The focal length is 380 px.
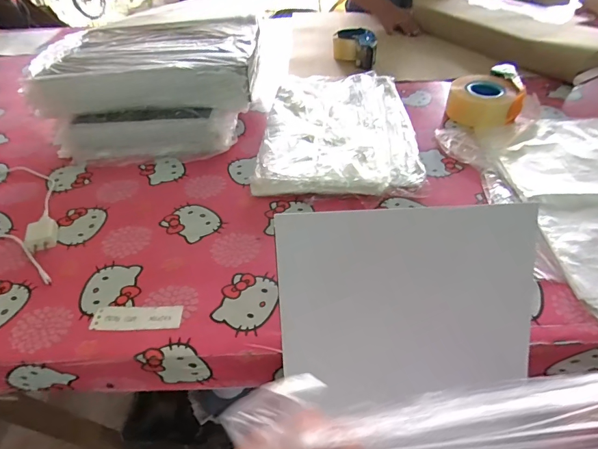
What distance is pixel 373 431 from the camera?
0.586 feet

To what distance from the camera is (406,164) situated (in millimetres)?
627

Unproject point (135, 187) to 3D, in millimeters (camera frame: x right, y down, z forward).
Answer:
(-274, -61, 646)

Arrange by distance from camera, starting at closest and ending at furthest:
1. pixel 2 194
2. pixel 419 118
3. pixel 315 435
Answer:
pixel 315 435, pixel 2 194, pixel 419 118

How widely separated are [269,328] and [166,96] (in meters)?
0.461

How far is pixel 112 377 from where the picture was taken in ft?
1.522

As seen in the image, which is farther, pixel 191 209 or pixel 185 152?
pixel 185 152

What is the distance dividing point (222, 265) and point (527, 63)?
0.898 metres

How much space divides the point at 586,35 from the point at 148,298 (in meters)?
1.025

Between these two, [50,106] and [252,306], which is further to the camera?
[50,106]

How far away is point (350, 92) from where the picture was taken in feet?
2.506

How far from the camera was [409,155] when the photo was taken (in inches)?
25.29

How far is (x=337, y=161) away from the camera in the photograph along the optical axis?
611 millimetres

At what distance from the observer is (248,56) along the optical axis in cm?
68.6

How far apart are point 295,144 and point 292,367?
0.389 metres

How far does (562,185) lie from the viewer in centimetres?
58.8

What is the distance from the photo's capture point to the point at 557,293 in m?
0.462

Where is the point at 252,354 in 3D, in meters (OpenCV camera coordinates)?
(-0.052, 0.143, 0.423)

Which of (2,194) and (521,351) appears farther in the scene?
(2,194)

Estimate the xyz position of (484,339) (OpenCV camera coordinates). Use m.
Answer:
(0.181, 0.112, 0.373)

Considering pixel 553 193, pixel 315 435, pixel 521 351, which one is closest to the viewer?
pixel 315 435

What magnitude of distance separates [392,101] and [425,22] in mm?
547

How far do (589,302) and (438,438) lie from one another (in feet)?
1.273
